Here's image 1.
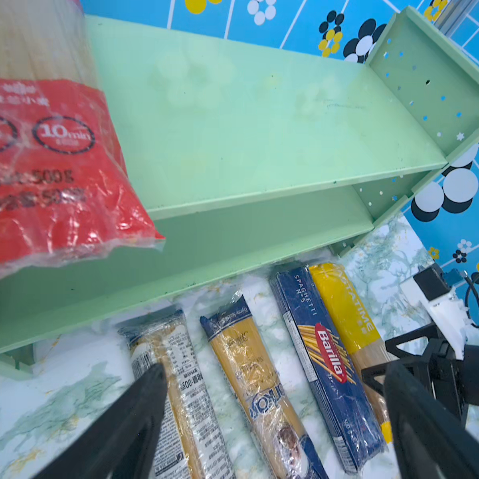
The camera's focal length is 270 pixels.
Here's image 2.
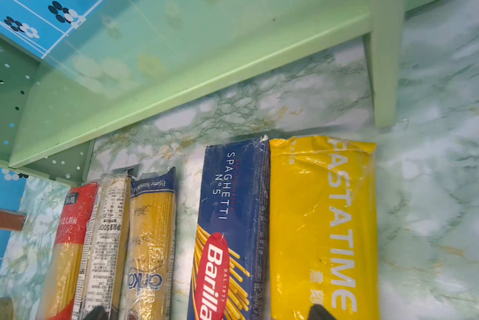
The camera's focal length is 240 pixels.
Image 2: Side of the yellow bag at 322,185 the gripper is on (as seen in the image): left
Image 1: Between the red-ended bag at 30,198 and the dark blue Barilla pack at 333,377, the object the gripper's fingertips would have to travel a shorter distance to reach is the red-ended bag.
